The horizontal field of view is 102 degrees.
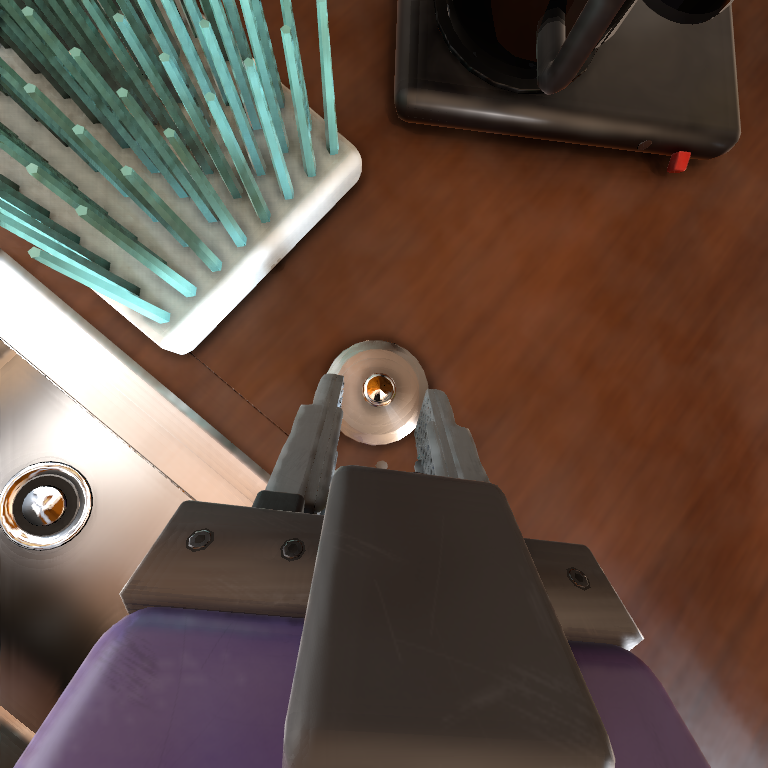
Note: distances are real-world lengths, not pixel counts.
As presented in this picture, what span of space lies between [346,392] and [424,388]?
0.165 feet

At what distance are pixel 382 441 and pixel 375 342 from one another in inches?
2.50

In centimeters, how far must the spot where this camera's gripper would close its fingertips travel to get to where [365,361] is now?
4.8

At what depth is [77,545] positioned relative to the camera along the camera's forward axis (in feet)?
1.079

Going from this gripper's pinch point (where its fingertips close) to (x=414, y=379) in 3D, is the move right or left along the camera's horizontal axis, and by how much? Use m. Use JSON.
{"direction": "right", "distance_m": 0.021}

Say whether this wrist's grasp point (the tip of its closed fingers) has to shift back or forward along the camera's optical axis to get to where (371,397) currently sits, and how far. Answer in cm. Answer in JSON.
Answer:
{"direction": "forward", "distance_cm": 1.9}

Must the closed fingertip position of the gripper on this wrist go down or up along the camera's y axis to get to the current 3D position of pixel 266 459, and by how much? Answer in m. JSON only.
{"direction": "down", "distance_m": 0.036}

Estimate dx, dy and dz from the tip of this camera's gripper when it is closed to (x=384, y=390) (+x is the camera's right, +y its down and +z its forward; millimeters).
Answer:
(2, -7, 20)

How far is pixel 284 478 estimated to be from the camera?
89 millimetres

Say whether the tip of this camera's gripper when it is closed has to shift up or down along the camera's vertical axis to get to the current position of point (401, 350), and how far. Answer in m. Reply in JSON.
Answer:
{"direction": "up", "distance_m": 0.033}

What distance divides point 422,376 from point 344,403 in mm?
53

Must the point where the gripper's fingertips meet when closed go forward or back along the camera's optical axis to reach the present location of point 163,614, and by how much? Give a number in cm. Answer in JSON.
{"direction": "back", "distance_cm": 10.8}

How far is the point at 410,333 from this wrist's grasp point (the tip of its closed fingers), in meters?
0.071

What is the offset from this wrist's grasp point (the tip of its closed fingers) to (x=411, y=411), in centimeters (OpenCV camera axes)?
(1.9, 0.7, 4.0)

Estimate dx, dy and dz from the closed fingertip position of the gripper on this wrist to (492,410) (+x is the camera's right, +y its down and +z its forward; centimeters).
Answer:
(7.5, 0.7, 5.3)

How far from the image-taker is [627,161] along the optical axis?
23.9 centimetres

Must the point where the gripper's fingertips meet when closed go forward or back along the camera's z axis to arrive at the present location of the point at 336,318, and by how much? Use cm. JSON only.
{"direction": "forward", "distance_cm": 4.8}

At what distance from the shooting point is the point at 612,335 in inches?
8.84

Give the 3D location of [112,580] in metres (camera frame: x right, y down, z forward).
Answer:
(-0.287, 0.208, 0.329)

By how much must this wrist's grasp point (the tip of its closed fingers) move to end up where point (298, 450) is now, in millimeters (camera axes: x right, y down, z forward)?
(-26, 10, -59)
